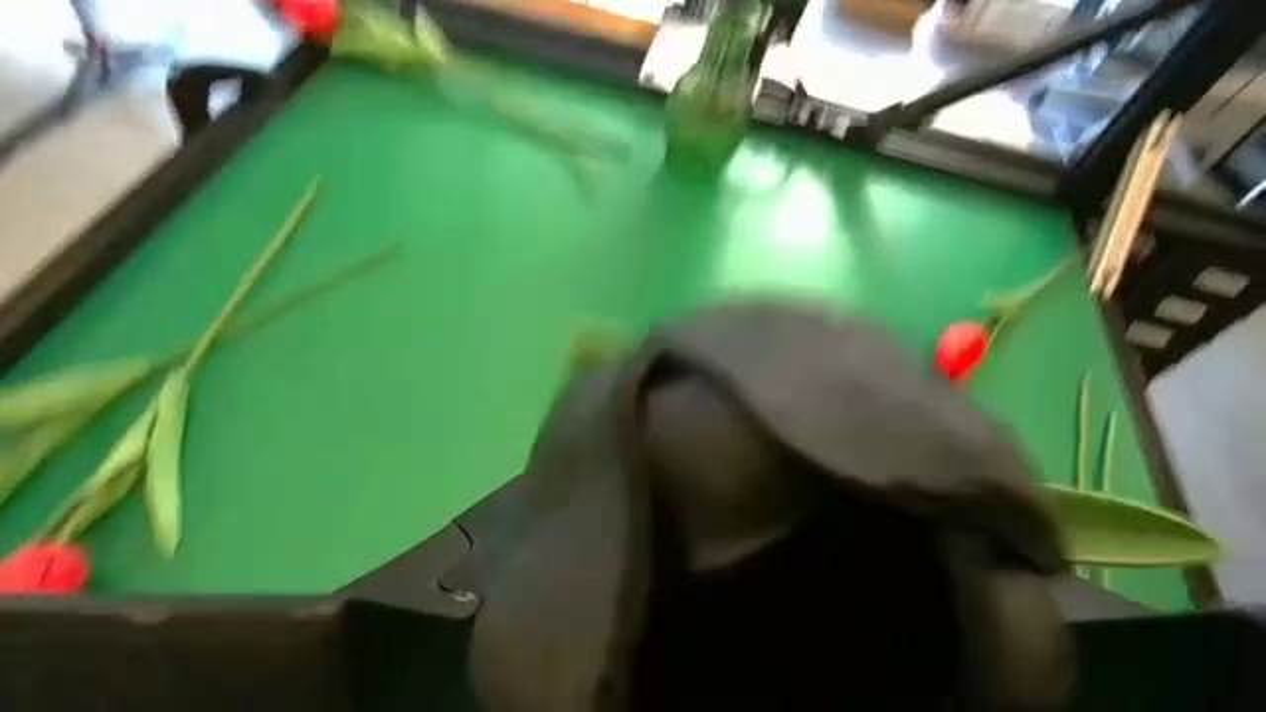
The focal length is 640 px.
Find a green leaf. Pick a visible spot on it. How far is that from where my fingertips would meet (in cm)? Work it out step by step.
Where the fingertips would meet: at (698, 474), depth: about 11.0 cm
Green leaf: at (173, 396), depth: about 35.1 cm
Forward = object depth - fingertip depth = 35.1 - 11.0 = 24.1 cm
Right of the fingertips: about -26.8 cm
Down from the fingertips: about 0.0 cm
Total distance = sqrt(forward^2 + right^2 + down^2) = sqrt(24.1^2 + (-26.8)^2 + 0.0^2) = 36.0 cm
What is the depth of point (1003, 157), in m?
0.64
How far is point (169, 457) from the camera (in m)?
0.34
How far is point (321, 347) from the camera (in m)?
0.40
